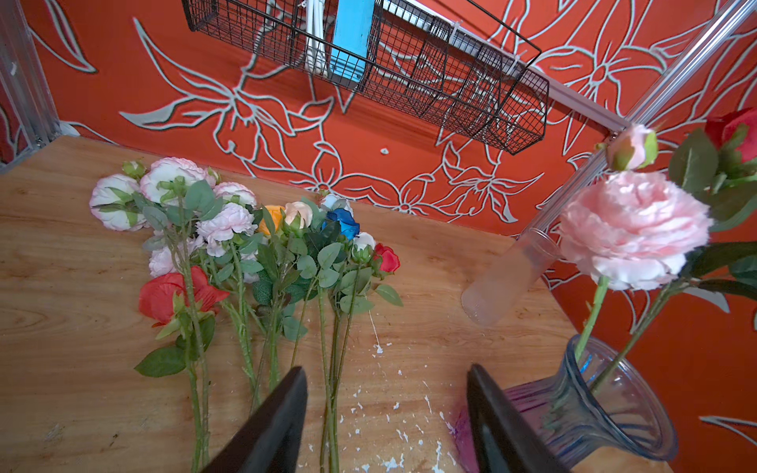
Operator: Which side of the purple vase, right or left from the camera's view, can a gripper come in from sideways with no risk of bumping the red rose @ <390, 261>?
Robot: right
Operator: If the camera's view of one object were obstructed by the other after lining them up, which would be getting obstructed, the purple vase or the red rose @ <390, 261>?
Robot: the red rose
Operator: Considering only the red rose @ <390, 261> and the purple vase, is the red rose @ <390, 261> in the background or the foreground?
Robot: the background
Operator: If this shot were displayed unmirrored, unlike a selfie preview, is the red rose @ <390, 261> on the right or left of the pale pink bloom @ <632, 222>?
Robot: left
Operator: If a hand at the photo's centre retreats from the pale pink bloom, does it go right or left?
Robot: left
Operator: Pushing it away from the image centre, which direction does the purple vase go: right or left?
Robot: right
